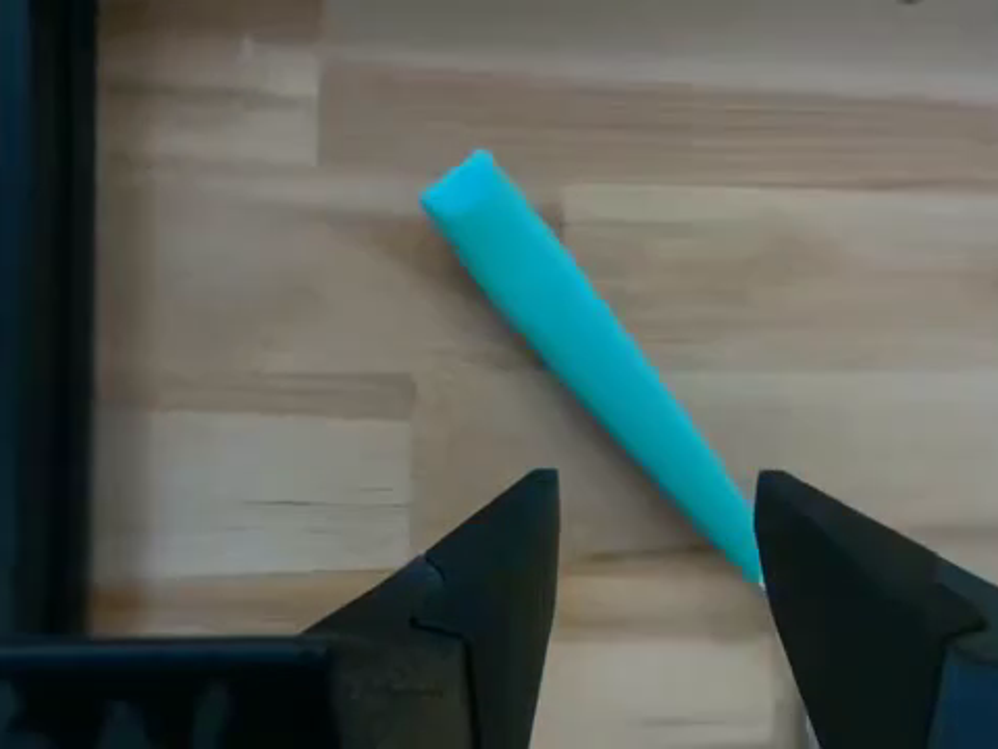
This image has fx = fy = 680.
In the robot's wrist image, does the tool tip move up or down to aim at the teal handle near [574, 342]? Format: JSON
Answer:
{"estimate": "up"}
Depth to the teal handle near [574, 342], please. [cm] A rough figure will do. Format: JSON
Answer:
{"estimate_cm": 15}
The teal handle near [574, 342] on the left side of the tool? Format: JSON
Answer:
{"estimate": true}
